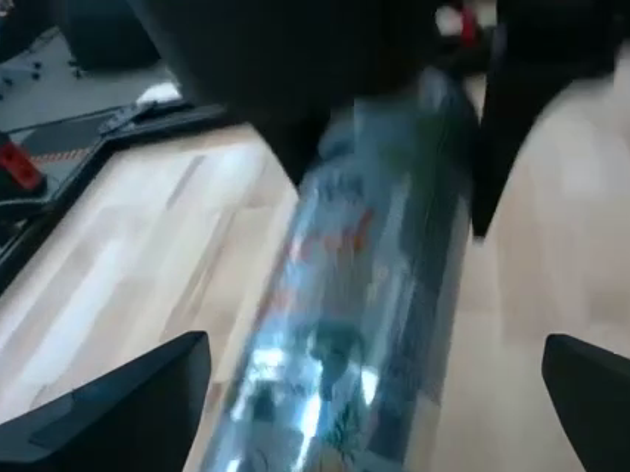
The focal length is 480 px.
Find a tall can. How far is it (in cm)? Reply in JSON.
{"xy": [316, 462], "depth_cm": 10.0}
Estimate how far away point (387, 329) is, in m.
0.117
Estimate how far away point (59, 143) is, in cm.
290.8
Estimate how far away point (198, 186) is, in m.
0.472
